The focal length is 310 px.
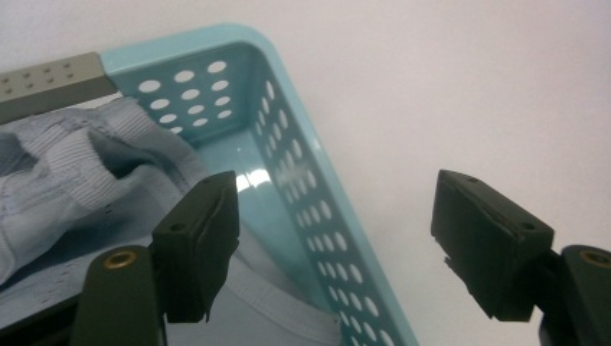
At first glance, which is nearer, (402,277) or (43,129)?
(43,129)

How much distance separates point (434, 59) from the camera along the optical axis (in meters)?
0.257

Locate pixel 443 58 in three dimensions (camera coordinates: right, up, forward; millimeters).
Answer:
(115, 96, 260)

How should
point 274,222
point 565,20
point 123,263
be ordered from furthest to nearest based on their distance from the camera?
point 565,20 → point 274,222 → point 123,263

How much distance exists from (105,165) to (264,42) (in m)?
0.086

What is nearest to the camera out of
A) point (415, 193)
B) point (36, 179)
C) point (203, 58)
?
point (36, 179)

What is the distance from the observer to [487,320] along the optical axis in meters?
0.219

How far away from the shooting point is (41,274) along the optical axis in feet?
0.431

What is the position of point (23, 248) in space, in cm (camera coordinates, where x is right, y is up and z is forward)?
(-9.8, -2.6, 10.8)

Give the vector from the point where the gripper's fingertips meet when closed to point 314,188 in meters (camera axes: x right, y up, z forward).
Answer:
(-0.006, 0.001, 0.025)

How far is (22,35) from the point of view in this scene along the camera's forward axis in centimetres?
19.1

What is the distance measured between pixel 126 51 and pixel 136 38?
0.354ft

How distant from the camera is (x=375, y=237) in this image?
0.703 ft

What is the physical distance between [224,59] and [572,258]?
0.134m

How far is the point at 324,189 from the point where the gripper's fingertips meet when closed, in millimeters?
15

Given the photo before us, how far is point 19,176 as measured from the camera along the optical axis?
0.107m

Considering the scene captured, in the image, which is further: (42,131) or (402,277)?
(402,277)

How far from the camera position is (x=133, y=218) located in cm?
16.8

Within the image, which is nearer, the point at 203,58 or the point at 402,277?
the point at 203,58

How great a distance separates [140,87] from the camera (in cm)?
13.0

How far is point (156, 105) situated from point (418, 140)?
18.1 cm

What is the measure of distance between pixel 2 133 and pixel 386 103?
218 millimetres

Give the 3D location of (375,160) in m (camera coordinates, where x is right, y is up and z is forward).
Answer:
(0.050, 0.009, 0.227)

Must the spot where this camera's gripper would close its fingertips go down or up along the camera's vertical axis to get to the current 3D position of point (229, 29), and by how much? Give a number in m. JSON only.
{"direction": "up", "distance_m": 0.067}

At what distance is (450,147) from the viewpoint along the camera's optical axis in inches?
9.57

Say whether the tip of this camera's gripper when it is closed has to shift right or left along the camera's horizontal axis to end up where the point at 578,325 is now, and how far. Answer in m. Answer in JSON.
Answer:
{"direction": "right", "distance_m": 0.037}

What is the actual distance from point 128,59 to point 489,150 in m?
0.254
